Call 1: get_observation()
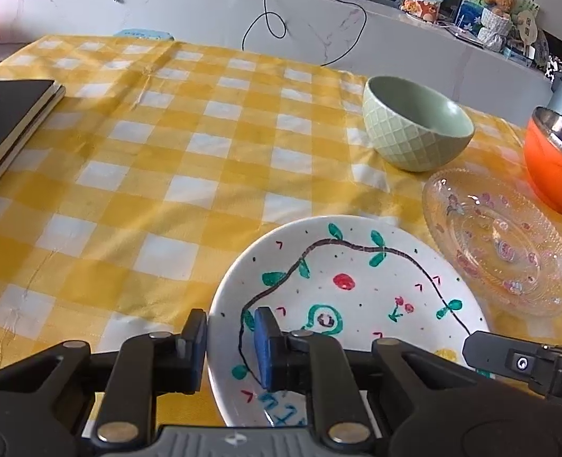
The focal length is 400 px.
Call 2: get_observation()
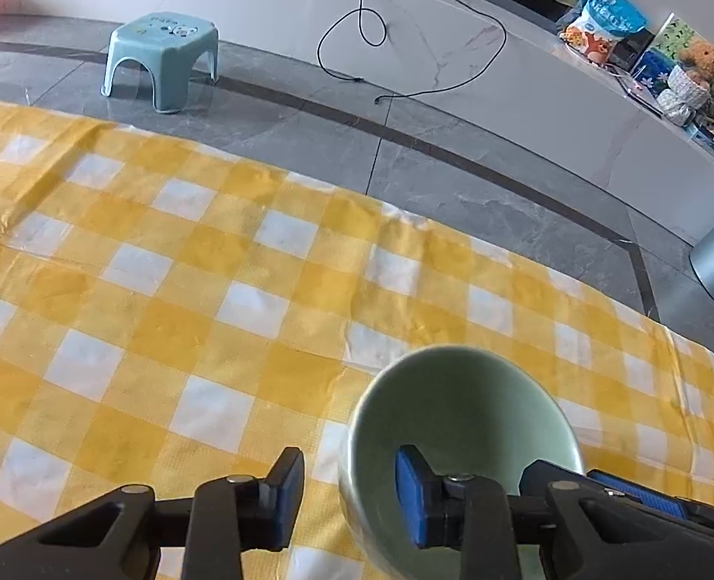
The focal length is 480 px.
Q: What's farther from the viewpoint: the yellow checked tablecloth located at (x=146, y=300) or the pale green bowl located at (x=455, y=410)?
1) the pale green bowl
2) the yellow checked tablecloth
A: 2
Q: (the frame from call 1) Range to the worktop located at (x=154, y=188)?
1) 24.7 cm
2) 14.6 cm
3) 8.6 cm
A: 1
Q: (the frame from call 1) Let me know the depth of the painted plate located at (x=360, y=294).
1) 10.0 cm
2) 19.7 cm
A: 2
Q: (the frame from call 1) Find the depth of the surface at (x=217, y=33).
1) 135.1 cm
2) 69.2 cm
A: 1
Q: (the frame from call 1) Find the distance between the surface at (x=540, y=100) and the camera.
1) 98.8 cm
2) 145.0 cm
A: 2
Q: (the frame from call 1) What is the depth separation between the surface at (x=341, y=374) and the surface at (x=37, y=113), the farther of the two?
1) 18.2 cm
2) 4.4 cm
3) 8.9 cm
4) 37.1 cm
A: 1
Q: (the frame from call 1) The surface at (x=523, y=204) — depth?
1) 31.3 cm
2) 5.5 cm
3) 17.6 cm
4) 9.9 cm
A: 1
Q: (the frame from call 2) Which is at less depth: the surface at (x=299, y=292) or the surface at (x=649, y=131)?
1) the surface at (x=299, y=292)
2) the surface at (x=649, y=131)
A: 1
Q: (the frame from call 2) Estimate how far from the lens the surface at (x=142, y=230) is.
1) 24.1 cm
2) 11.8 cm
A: 1
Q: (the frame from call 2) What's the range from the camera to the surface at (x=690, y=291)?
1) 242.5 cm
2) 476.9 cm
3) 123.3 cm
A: 3
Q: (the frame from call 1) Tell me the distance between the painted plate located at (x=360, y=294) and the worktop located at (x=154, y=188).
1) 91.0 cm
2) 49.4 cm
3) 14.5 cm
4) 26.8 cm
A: 3
